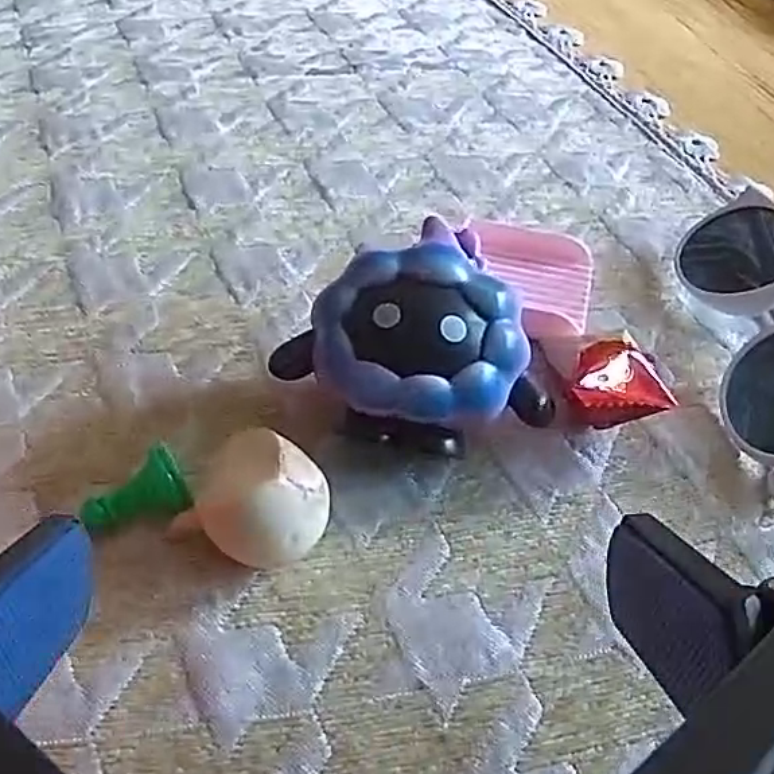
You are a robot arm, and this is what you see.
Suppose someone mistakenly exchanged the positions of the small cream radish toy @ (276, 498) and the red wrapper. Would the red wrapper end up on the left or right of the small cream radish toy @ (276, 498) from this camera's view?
Left
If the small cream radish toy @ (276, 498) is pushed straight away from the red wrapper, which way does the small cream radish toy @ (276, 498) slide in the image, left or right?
Left
